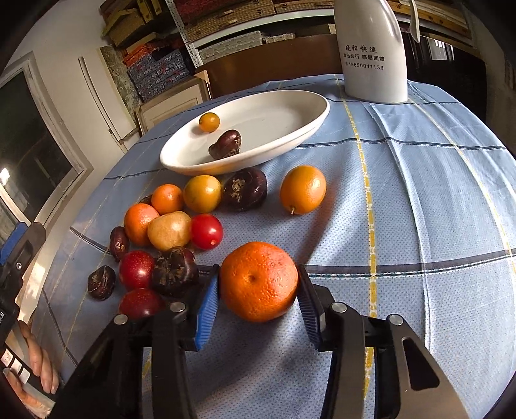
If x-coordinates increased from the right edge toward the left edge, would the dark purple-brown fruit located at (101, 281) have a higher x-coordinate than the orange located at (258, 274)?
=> yes
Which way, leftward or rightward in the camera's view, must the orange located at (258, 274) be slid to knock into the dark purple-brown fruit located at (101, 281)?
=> leftward
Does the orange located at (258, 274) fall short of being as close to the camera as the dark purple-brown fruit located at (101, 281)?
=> no
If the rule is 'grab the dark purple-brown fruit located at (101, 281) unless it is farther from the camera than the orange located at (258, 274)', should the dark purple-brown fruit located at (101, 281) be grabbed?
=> no
